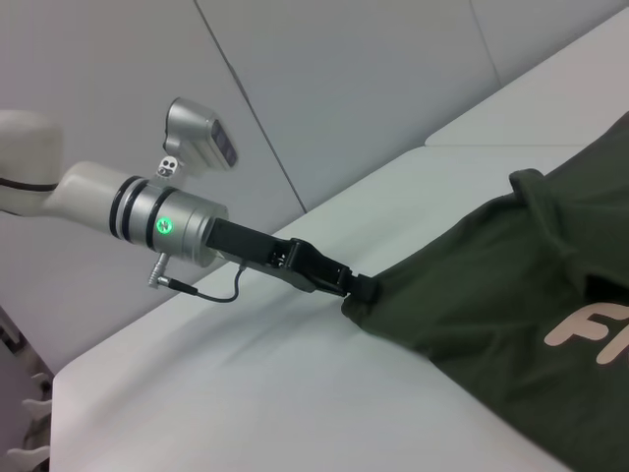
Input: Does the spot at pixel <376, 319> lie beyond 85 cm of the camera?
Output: nope
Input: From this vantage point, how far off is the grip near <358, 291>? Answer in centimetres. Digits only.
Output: 51.2
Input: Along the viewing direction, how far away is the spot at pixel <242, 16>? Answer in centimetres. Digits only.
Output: 79.5
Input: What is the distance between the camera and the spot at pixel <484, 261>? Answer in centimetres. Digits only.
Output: 48.7
